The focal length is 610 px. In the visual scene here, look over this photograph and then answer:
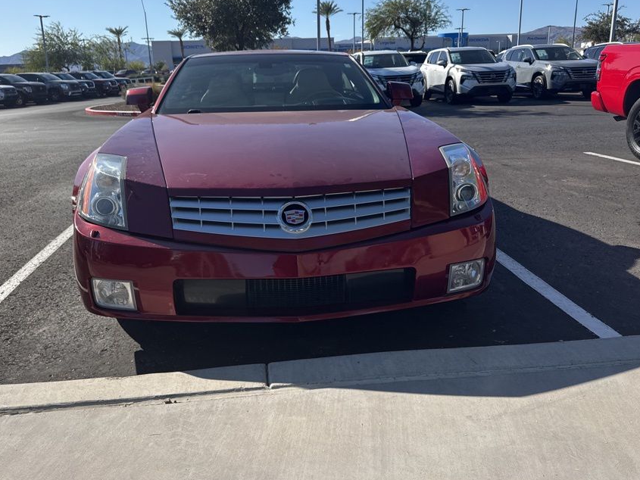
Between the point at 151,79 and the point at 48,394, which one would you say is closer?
the point at 48,394

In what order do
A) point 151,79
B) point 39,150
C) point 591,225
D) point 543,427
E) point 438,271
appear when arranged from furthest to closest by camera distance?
1. point 151,79
2. point 39,150
3. point 591,225
4. point 438,271
5. point 543,427

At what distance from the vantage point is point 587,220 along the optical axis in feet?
17.2

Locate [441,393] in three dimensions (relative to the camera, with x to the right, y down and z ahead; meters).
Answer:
(0.51, 0.64, 2.59)

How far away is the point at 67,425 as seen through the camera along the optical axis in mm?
2399

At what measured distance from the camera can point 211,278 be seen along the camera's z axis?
8.64 feet

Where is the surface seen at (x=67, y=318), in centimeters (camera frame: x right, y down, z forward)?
(-145, 45, 345)

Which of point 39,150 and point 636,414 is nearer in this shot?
point 636,414

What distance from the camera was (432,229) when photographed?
2799 mm

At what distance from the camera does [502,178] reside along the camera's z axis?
7095 millimetres

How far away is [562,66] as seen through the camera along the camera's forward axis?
18.4m

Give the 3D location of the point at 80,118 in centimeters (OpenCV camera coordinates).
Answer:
(-747, -379, 1872)

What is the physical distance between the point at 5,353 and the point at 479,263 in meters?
2.40

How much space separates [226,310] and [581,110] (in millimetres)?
15169

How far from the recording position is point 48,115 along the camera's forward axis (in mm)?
21191

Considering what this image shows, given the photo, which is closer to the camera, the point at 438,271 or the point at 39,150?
the point at 438,271

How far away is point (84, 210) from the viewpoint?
9.19 feet

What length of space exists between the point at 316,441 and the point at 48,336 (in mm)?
1739

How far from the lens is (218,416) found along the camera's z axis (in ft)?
8.06

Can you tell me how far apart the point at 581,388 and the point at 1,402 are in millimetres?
2441

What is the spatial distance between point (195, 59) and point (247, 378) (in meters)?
2.94

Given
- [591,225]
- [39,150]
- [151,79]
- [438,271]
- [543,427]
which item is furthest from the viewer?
[151,79]

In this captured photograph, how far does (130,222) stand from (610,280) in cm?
295
